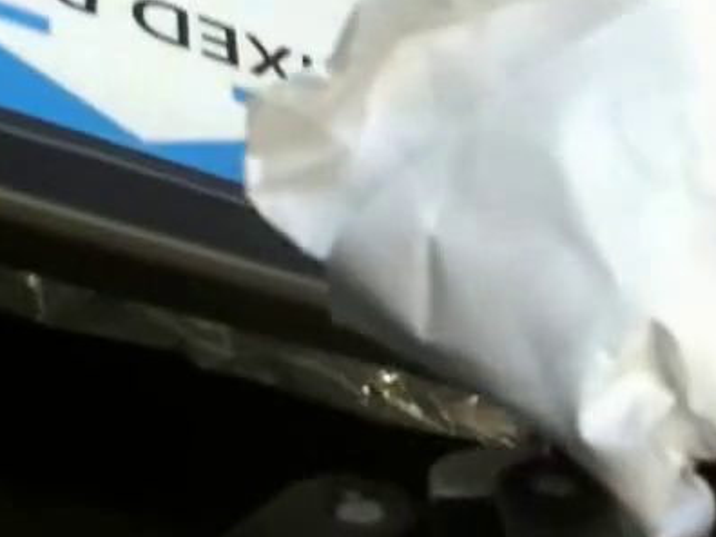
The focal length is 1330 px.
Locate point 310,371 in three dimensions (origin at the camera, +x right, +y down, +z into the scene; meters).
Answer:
(-0.011, 0.025, 0.322)

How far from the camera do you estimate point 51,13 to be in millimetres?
303

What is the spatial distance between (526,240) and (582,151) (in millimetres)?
11

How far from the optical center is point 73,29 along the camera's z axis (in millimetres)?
302

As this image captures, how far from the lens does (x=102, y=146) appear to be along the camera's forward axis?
280 millimetres

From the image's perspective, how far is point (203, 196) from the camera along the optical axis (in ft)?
0.932

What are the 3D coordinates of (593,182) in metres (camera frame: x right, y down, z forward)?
(0.025, -0.009, 0.138)

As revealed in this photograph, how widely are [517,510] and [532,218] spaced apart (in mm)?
33

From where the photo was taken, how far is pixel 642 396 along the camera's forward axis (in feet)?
0.447

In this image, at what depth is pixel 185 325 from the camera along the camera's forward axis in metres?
0.307

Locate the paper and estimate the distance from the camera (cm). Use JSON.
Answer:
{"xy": [590, 162], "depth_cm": 13.9}

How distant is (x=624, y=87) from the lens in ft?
0.461

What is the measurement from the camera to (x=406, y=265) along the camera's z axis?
5.71 inches

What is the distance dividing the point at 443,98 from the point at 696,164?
28 mm

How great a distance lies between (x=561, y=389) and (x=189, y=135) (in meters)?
0.175
